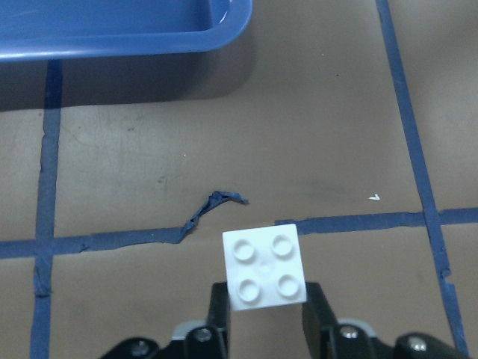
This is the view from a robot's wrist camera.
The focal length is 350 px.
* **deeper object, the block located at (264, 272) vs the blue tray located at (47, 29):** blue tray
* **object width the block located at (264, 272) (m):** 0.031
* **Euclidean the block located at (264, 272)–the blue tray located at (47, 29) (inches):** 8.7
